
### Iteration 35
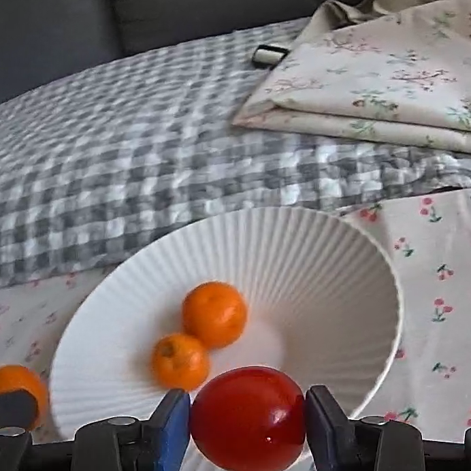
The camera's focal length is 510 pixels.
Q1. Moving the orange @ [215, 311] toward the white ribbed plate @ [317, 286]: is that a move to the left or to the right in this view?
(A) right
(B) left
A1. (A) right

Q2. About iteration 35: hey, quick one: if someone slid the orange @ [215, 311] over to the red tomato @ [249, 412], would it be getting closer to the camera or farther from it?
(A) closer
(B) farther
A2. (A) closer

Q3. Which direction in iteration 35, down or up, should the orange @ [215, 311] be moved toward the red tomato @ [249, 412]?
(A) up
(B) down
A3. (B) down


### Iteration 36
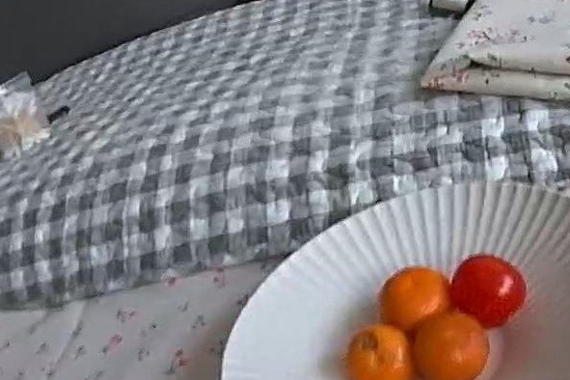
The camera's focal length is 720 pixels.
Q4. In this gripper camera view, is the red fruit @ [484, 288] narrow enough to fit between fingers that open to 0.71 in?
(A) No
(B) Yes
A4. (A) No

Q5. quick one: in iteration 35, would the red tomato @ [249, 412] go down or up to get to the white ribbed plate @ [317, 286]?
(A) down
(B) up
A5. (B) up

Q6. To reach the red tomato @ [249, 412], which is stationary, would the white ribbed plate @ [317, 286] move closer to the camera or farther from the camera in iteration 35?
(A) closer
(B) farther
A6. (A) closer

